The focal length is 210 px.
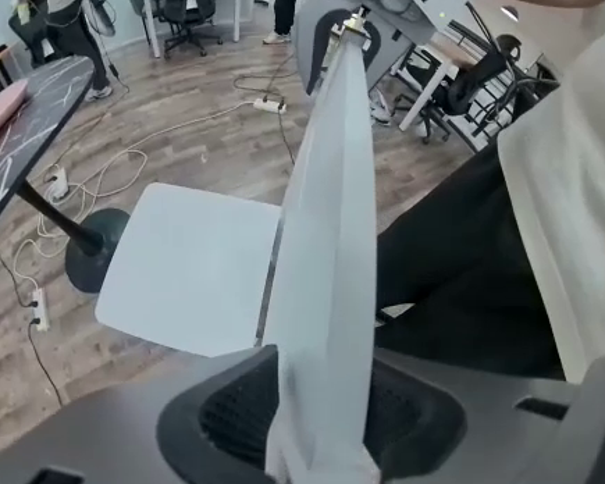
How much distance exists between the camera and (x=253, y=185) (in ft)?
3.498

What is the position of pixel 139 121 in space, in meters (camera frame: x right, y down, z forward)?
(-1.116, -0.825, 1.126)

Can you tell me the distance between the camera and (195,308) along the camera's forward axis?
0.392 meters

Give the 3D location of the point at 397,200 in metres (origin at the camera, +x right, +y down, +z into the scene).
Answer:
(0.589, -0.259, 1.230)

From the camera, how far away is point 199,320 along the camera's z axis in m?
0.376

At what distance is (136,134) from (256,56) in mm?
1458

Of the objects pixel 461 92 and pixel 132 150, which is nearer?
pixel 132 150

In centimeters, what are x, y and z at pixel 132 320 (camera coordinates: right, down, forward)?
(-37.1, 17.0, 37.3)

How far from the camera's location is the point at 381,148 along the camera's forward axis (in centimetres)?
140.7

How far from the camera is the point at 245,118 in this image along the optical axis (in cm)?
126.8

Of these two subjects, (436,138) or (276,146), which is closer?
(276,146)

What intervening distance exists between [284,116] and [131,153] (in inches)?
40.02

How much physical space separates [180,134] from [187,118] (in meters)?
0.162

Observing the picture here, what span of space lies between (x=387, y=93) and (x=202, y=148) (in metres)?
1.944

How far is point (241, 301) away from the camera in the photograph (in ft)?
1.396

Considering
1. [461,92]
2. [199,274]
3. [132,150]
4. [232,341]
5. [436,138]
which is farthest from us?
[436,138]

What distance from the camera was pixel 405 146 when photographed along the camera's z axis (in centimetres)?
148.7

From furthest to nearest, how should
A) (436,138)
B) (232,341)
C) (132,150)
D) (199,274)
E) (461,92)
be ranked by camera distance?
1. (436,138)
2. (461,92)
3. (132,150)
4. (199,274)
5. (232,341)

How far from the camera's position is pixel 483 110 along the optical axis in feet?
5.114

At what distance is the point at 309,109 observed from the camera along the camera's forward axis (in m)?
1.430

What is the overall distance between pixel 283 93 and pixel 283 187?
37.58 inches

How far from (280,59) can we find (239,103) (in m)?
0.980

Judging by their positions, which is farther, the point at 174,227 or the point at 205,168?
the point at 205,168
